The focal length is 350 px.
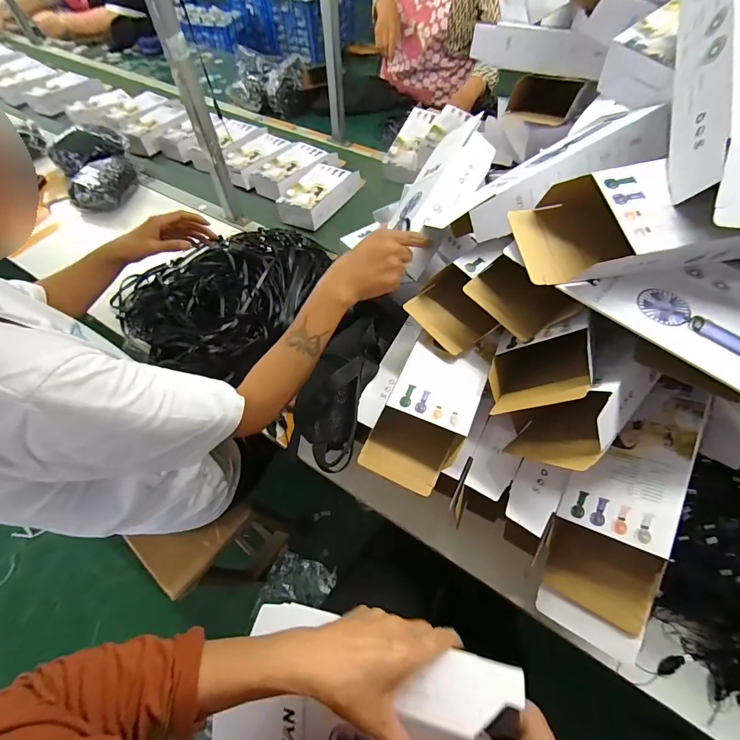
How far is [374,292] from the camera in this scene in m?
0.428

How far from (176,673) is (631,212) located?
525mm

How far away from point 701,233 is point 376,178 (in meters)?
0.742

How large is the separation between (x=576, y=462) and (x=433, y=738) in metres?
0.290

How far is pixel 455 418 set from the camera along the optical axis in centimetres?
39.1

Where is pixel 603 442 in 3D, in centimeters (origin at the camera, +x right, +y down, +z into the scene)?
(22.3, 6.9, 33.4)

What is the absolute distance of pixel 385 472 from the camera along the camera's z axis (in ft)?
1.371

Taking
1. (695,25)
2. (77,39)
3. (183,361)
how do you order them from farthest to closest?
(77,39) → (183,361) → (695,25)

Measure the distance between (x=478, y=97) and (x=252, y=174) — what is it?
0.594 meters

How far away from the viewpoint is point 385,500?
50.0cm

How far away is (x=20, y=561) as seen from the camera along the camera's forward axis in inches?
40.73

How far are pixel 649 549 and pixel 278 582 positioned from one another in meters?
0.994

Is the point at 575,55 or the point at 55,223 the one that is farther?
the point at 55,223

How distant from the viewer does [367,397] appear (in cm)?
46.4

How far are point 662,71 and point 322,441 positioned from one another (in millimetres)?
539

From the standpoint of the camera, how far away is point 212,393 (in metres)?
0.393

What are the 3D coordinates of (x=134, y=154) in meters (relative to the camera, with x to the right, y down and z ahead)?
(-0.645, -0.589, 0.959)

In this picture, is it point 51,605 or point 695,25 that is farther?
point 51,605

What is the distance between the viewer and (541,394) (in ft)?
1.191

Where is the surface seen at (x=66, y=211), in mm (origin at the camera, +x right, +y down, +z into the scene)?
(-764, -399, 882)

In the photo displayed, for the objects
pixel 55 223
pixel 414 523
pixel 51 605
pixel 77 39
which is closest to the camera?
pixel 414 523

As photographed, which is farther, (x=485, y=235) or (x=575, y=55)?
(x=575, y=55)

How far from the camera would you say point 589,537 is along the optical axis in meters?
0.391
